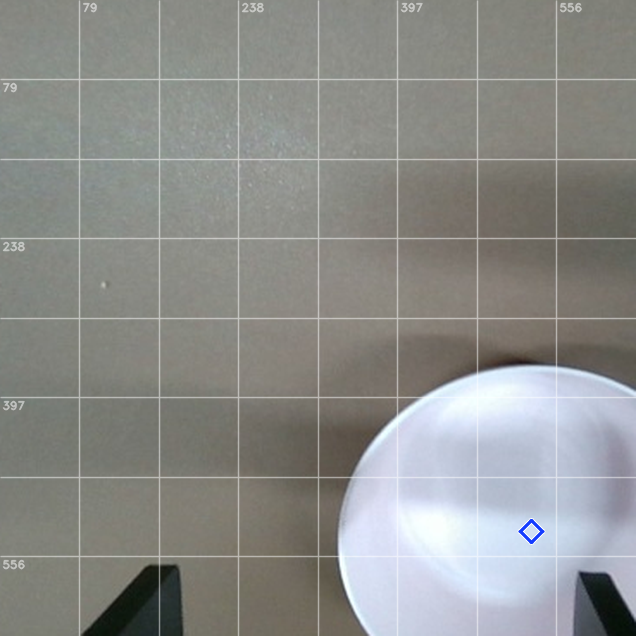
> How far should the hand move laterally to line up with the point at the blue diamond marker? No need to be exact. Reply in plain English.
Just about 5 cm to the right.
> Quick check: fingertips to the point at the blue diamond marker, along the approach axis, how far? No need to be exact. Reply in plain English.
The point at the blue diamond marker is 8 cm ahead.
